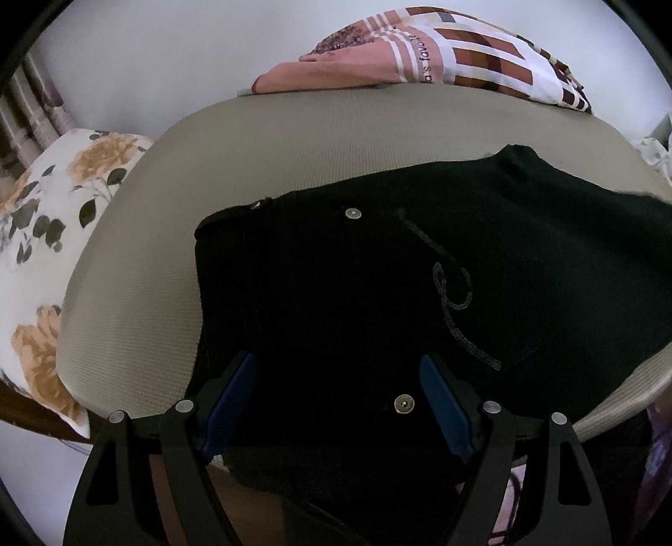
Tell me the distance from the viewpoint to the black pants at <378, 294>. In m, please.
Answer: The distance between the lens and the black pants at <378, 294> is 0.141 meters.
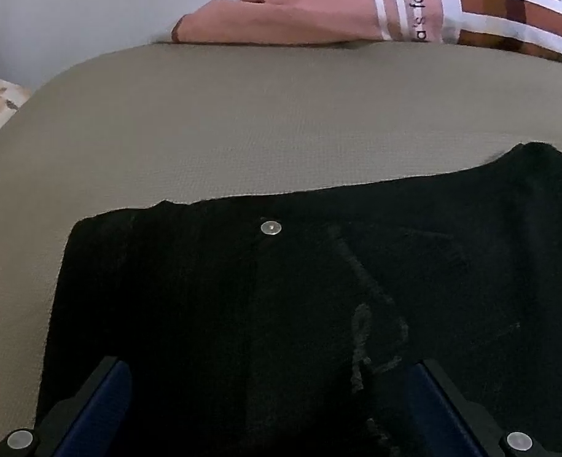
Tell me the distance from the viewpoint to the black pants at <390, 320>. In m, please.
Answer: The distance between the lens and the black pants at <390, 320> is 0.156 meters.
